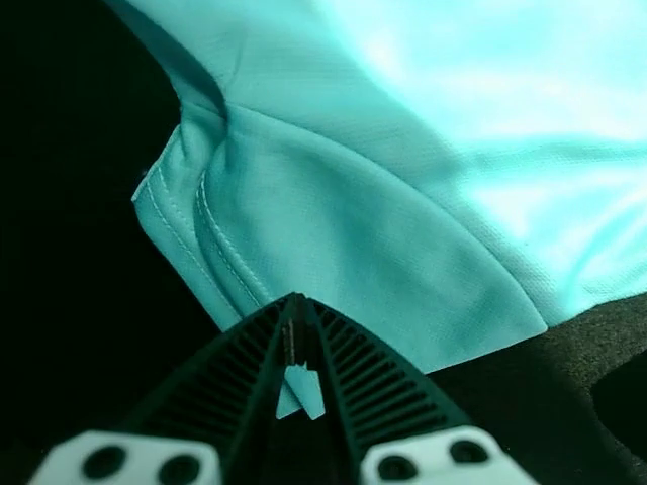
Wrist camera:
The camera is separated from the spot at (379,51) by 15.0 cm.
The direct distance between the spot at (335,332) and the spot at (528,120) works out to 9.8 cm.
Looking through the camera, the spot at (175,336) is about 19.1 cm away.
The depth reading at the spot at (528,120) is 15.3 cm.
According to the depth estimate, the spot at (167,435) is 8.0 cm from the camera.
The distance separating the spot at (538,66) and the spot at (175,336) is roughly 16.9 cm.
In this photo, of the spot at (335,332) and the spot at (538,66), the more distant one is the spot at (538,66).
